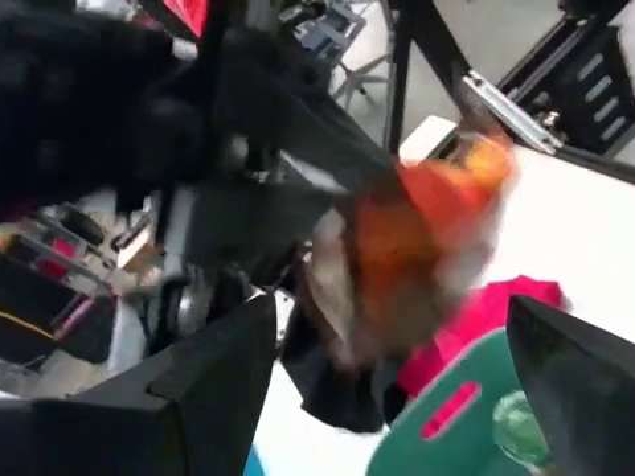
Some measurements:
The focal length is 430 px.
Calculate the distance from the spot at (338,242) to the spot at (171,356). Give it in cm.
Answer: 7.3
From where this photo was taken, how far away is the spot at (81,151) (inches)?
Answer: 4.7
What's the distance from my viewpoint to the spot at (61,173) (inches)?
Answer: 4.6
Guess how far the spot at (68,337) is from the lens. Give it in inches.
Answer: 132.8
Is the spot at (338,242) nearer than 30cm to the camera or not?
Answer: Yep.
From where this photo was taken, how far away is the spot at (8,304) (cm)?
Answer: 342.6
